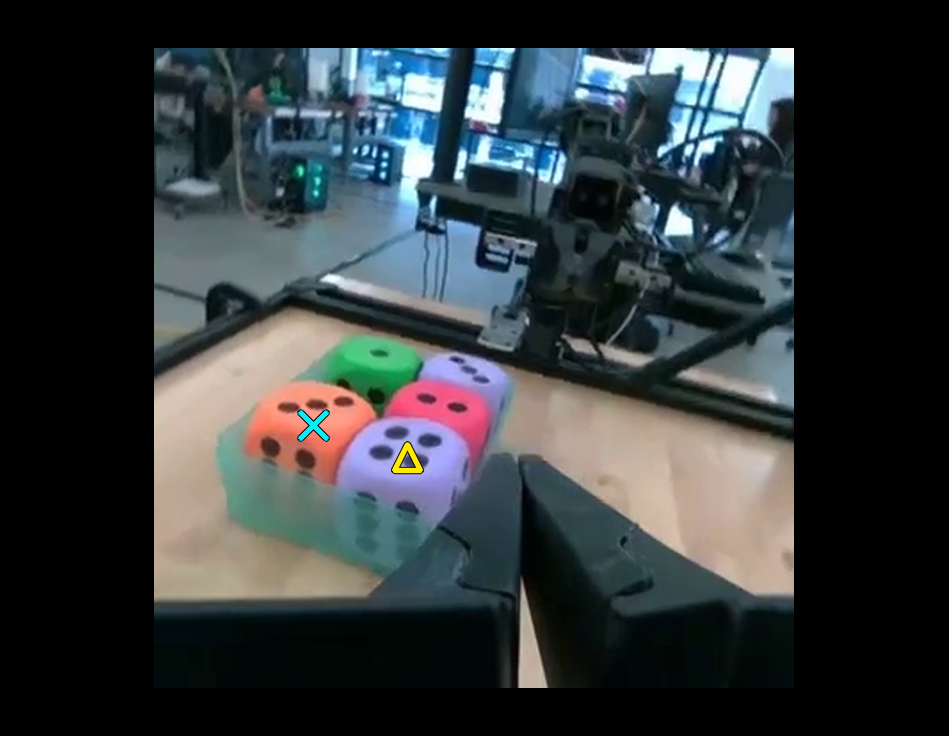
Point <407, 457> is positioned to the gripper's left.
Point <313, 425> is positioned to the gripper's left.
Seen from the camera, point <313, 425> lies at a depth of 415 mm.
